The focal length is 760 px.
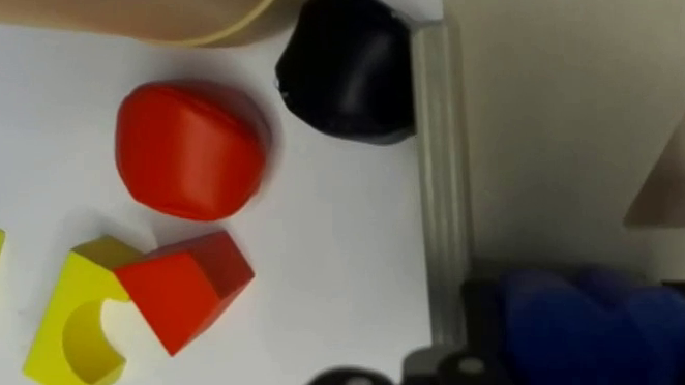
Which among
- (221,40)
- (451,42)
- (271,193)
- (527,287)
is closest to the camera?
(527,287)

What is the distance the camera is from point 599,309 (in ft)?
0.470

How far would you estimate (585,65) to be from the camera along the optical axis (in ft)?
0.550

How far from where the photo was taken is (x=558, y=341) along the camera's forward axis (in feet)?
0.459

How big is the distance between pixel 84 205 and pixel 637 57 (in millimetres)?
251

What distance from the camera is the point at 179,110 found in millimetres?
281

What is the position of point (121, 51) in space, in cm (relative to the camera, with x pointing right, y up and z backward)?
(-8.8, 5.7, -32.6)

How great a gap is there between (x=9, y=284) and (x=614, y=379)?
0.295 metres

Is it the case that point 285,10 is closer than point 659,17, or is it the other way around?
point 659,17

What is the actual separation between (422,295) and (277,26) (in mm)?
121

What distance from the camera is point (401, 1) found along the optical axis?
298 mm

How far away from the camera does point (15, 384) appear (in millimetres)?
363

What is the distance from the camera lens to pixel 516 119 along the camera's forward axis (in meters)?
0.174

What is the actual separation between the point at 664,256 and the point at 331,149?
0.543 feet

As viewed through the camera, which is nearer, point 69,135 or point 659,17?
point 659,17

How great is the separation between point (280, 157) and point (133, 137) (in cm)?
5.9

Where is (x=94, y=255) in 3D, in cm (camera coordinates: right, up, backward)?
(-9.8, -2.6, -31.9)

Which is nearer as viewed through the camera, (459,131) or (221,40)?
(459,131)

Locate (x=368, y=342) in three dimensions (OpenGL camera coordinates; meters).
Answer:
(0.011, -0.064, -0.323)

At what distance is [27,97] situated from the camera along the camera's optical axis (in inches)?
13.35

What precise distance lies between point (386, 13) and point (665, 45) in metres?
0.116

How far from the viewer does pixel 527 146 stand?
6.86 inches

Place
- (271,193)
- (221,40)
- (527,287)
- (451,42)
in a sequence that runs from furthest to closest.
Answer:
(271,193)
(221,40)
(451,42)
(527,287)
